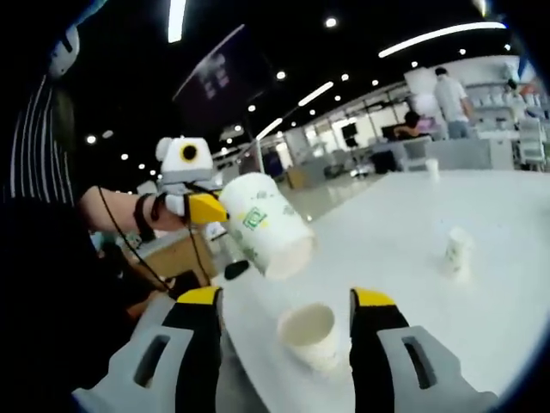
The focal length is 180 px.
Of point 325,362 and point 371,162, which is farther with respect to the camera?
point 371,162

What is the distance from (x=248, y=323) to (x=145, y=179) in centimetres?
618.9

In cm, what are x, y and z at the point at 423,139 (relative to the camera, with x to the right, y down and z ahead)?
(156.7, -79.2, 151.6)

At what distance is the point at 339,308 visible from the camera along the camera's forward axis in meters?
0.30

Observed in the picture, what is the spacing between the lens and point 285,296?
392 mm

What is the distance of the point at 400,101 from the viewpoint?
3.80m

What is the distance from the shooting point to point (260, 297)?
0.42 metres

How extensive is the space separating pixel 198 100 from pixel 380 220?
2.981 ft

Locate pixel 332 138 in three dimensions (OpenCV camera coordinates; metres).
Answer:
(1.393, -2.081, 4.967)

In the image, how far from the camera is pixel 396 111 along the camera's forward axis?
4.00 metres

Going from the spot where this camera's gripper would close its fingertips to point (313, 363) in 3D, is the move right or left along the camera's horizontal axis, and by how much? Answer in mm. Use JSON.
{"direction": "right", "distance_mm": 27}

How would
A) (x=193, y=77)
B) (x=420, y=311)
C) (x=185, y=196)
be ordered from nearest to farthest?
(x=185, y=196) < (x=420, y=311) < (x=193, y=77)

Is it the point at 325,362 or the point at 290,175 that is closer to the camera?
the point at 325,362

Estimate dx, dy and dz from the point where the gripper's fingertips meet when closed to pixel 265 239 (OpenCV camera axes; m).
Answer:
(-0.025, -0.034, 0.003)

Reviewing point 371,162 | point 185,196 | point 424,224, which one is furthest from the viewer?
point 371,162

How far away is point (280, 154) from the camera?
5319mm

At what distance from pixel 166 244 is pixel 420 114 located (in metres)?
3.92

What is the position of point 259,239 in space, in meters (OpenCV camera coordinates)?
(-0.019, 0.022, 0.133)

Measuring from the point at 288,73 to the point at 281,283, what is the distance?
13.653ft

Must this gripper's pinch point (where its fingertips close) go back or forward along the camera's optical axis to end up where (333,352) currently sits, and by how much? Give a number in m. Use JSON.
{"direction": "forward", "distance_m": 0.056}

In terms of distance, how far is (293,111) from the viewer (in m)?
4.87

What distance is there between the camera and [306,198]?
466.5 centimetres

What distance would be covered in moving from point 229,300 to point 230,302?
1.0 cm

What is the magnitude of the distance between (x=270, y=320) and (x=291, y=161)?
17.322 ft

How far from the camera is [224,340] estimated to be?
298mm

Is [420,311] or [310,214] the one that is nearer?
[420,311]

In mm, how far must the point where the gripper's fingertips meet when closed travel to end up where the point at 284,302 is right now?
288
